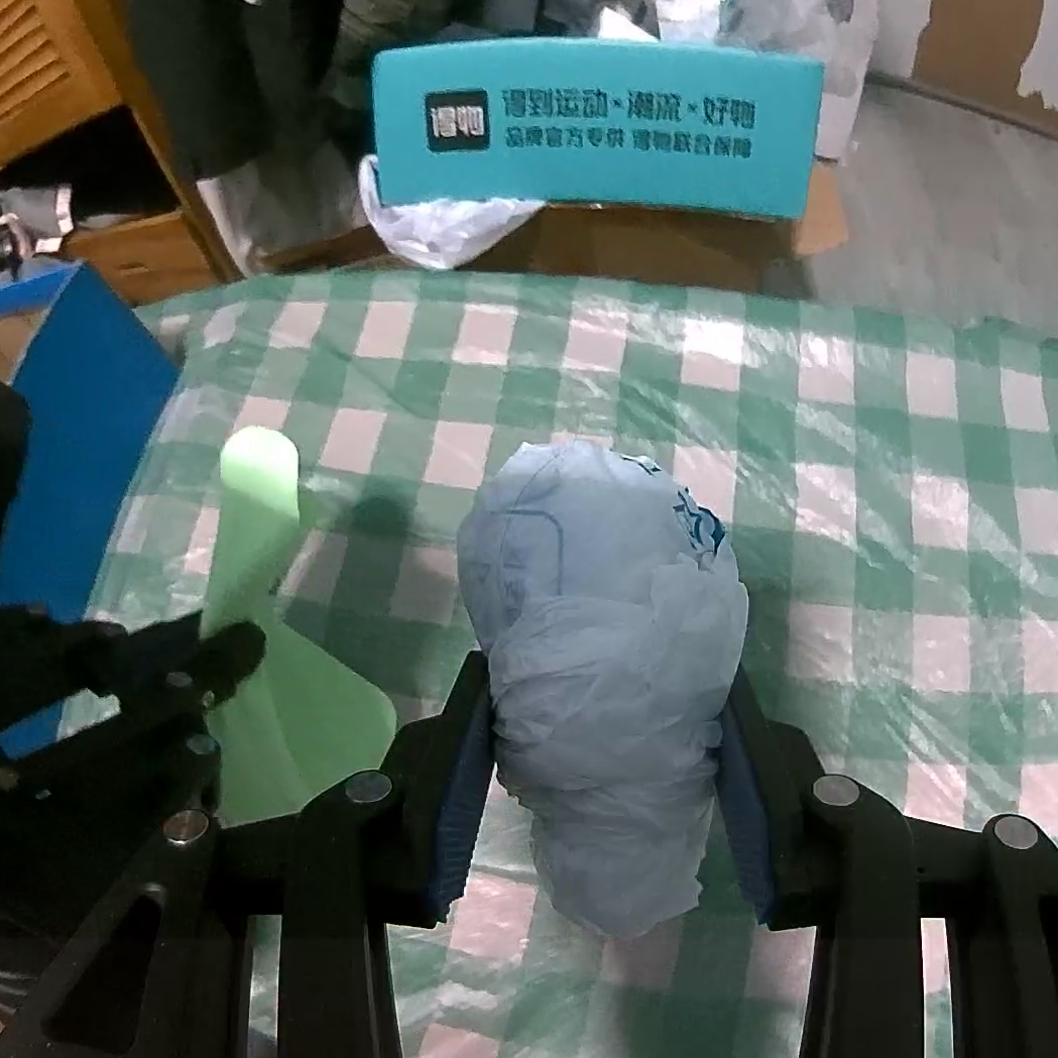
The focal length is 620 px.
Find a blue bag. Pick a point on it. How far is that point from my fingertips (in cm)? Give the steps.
Where the fingertips would meet: pixel (608, 687), depth ≈ 12.9 cm
Blue bag: pixel (609, 630), depth ≈ 9.8 cm
Forward = object depth - fingertip depth = 9.8 - 12.9 = -3.1 cm
Right of the fingertips ≈ 0.0 cm
Down from the fingertips ≈ -1.8 cm
Straight-line distance = √(forward² + right² + down²) = √((-3.1)² + 0.0² + (-1.8)²) = 3.6 cm
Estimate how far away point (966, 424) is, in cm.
28.4
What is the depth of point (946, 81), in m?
1.073
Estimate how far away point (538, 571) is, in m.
0.101
